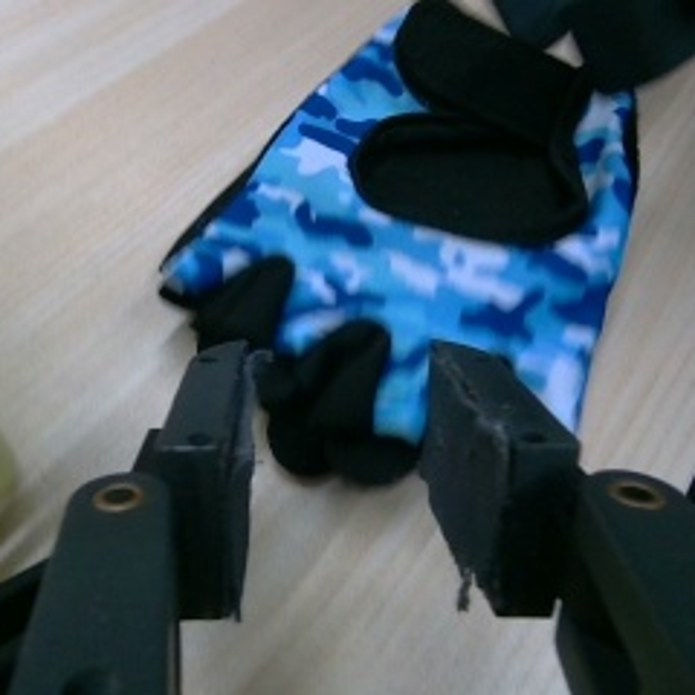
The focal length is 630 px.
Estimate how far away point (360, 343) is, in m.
0.13
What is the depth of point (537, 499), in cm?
7.1
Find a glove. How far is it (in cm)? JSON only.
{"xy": [418, 224], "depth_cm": 14.1}
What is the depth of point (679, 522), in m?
0.06
